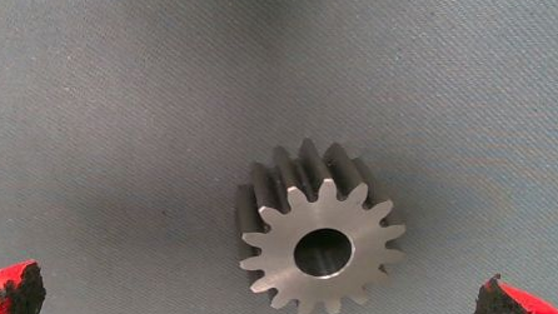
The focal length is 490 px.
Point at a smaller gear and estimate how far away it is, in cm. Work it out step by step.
Position in the image: (319, 247)
Opposite edges: (263, 165), (362, 302)
Span in pixels = sqrt((362 - 263)^2 + (302 - 165)^2) = 169 px
True span: about 4.5 cm
Depth = focal length * true span / span in pixels = 490 * 4.5 / 169 = 13.0 cm
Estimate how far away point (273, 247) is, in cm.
12.2
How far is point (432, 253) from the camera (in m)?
0.16
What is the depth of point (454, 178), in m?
0.14
